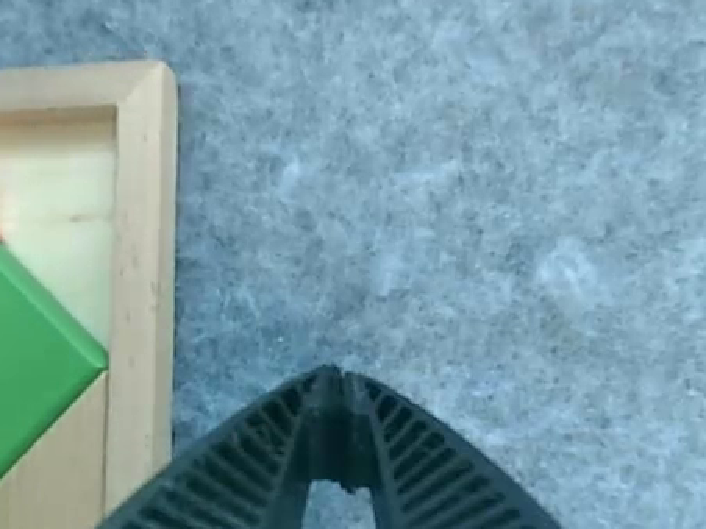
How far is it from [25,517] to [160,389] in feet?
0.11

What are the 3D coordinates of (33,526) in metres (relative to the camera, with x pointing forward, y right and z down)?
(0.133, -0.058, 0.048)

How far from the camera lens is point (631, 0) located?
14.1 centimetres

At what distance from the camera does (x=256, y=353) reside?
14.1 centimetres

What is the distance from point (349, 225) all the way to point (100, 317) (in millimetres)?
52

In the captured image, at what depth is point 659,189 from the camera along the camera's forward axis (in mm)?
135

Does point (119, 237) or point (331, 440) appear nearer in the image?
point (331, 440)

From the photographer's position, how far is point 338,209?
5.61 inches

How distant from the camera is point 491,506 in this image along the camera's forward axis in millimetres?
88

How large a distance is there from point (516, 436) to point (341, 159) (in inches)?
2.53

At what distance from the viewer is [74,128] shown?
15.0 centimetres

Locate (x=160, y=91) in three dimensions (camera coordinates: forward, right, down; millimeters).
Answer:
(143, -39, -35)

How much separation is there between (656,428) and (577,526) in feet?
0.08

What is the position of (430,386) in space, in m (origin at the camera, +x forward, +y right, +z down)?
(0.136, 0.015, 0.024)

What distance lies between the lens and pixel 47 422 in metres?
0.14

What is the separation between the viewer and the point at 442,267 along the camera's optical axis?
138mm

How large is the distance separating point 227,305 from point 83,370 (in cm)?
2.9

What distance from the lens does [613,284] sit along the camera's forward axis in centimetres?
13.4

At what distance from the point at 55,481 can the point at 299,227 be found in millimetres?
65

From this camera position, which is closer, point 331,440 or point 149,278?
point 331,440
